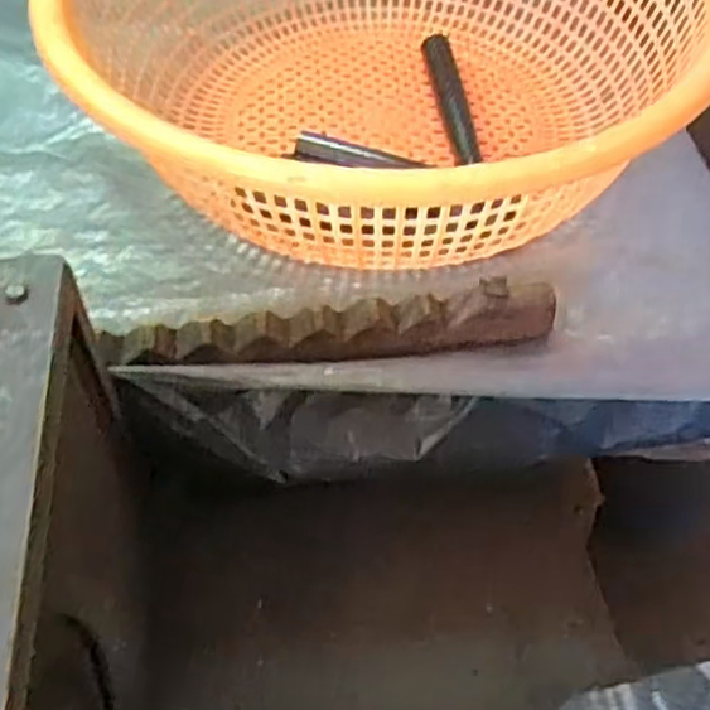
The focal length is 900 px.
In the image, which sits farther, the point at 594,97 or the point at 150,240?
the point at 594,97

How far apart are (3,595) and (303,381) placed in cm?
21.0

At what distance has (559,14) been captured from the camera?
0.662m

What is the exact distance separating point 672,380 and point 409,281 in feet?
0.517

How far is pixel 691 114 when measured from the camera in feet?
1.429

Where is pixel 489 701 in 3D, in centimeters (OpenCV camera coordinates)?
(7.4, 18.9, 49.4)

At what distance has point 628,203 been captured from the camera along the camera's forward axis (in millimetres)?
567

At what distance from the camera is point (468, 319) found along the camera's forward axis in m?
0.491

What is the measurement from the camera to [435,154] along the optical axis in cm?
61.1

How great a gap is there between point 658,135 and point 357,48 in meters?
0.315

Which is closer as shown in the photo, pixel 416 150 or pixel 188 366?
pixel 188 366

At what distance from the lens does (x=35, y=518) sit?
1.043ft

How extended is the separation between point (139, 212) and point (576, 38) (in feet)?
1.128

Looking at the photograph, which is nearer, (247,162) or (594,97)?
(247,162)

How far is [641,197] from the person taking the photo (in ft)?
1.865

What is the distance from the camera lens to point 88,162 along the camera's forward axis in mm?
594

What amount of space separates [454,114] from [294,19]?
0.168 m

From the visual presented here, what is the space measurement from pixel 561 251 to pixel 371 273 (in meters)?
0.122

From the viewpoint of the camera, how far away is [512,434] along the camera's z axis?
497 millimetres

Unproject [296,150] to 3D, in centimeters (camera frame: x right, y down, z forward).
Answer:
(-3.8, -13.5, 58.8)

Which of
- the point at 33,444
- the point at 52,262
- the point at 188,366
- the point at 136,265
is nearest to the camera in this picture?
the point at 33,444

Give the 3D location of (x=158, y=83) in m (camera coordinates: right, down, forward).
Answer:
(-0.136, -0.188, 0.617)

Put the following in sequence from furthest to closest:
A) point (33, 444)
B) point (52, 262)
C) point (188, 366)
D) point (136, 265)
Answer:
point (136, 265)
point (188, 366)
point (52, 262)
point (33, 444)
